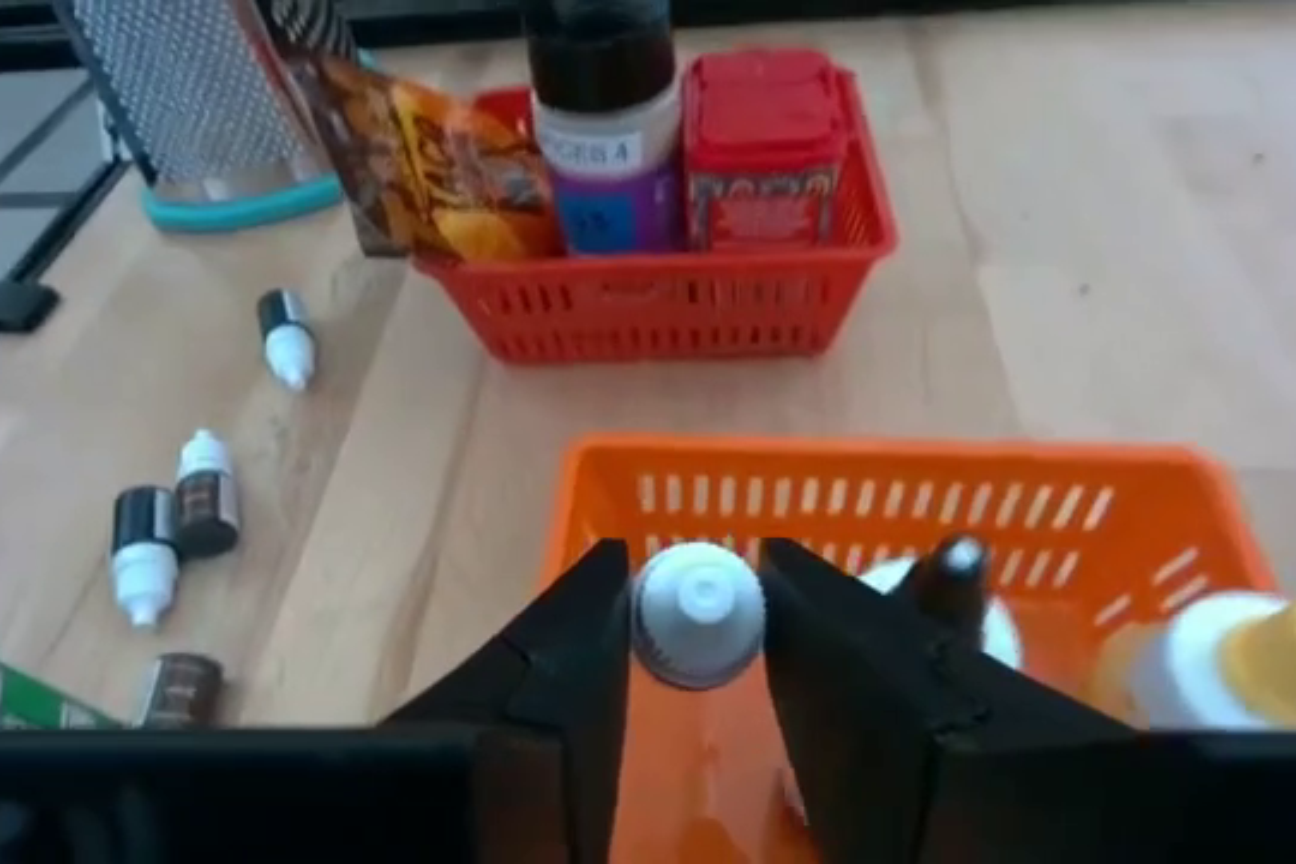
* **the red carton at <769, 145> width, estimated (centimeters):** 4.8
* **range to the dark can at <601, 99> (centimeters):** 22.7
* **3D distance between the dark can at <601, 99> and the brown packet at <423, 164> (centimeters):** 6.5
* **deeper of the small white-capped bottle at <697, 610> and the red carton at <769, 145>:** red carton
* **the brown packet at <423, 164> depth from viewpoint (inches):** 9.9
